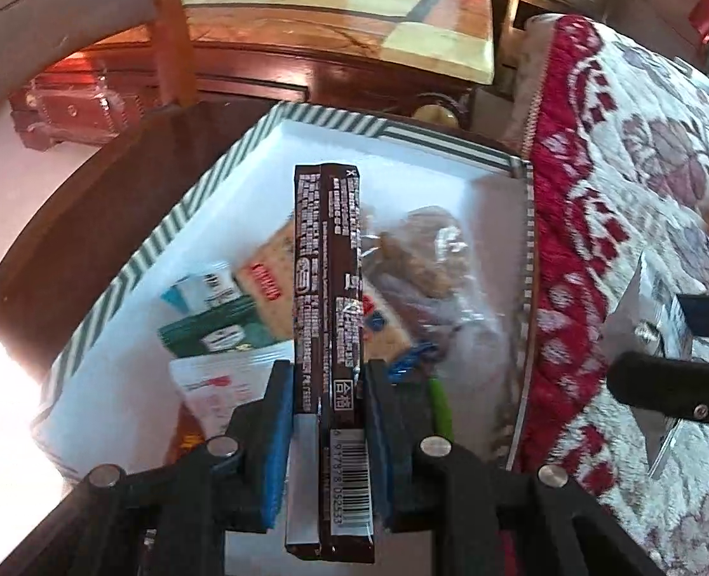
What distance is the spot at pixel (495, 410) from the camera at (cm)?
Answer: about 17.7 centimeters
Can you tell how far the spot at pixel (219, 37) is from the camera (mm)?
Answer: about 515 millimeters
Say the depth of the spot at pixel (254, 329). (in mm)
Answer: about 185 millimeters
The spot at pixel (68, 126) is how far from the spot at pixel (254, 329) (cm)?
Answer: about 110.9 centimeters
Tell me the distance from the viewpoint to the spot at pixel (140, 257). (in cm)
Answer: about 20.8 centimeters
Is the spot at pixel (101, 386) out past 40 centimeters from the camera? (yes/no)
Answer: no
